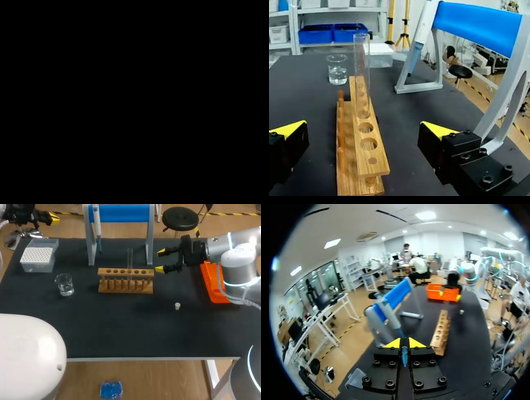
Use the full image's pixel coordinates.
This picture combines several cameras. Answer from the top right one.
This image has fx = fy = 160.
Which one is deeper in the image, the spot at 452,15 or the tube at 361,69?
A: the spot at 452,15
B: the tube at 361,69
A
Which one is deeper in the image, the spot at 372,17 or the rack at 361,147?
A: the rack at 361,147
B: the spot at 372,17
B
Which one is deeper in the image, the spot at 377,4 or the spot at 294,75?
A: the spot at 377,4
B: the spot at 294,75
A
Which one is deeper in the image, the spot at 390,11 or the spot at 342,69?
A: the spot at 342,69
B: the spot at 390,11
B
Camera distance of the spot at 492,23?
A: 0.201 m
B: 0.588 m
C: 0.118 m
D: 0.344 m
A
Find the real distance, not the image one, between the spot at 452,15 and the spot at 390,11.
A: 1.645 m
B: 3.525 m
A
